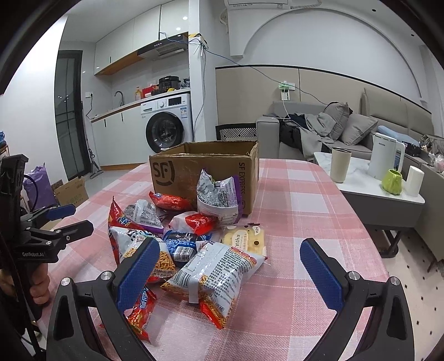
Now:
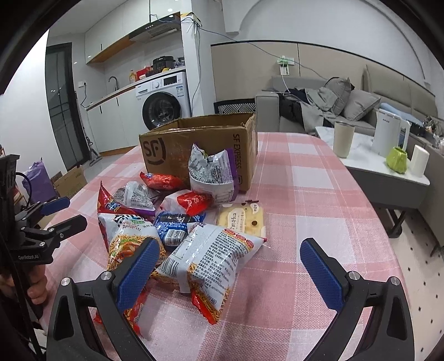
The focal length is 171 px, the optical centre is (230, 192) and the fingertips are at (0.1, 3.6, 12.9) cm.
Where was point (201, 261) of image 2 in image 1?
[211, 273]
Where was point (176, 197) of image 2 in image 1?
[184, 217]
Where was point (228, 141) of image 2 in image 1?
[234, 169]
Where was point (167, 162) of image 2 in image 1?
[175, 184]
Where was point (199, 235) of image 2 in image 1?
[209, 251]
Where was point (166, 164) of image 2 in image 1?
[175, 185]
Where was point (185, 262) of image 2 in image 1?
[197, 274]
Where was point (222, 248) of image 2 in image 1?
[230, 263]
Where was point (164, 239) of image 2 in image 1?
[173, 255]
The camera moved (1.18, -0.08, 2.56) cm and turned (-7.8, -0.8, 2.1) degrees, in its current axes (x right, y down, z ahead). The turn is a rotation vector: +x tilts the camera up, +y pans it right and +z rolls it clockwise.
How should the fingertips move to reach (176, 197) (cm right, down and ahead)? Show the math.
In image 1: (184, 217)
Lens distortion: small
With the camera's turn undone = (184, 217) rotated by (7.8, 0.8, -2.1) degrees = (188, 195)
Parallax in x = 188 - 176 = 12 px
Pixels from centre = 188 - 230 = -42 px
Depth = (focal length * move right - pixels from centre * move ahead) / parallax = (171 * 1.18 - (-42) * 2.56) / 12 = (201.78 - (-107.52)) / 12 = 309.3 / 12 = 25.8 cm
Right of the camera ~ -8.5 cm
Down from the camera ~ 0.7 cm
From the fingertips = (right, down, depth) - fingertips = (-8.5, 0.7, 25.8) - (0.1, 3.6, 12.9) = (-8.6, -2.9, 12.9) cm
Would the fingertips close on that exact spot? no
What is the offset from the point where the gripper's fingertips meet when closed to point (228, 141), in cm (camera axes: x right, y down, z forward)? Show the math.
In image 1: (234, 169)
Lens distortion: small
With the camera's turn undone = (234, 169) rotated by (7.8, 0.8, -2.1) degrees = (235, 145)
Parallax in x = 235 - 228 = 7 px, too small to triangulate
Depth ~ 25.4 cm
Right of the camera ~ -0.2 cm
Down from the camera ~ -7.8 cm
From the fingertips = (right, down, depth) - fingertips = (-0.2, -7.8, 25.4) - (0.1, 3.6, 12.9) = (-0.3, -11.4, 12.5) cm
Would the fingertips close on that exact spot? no
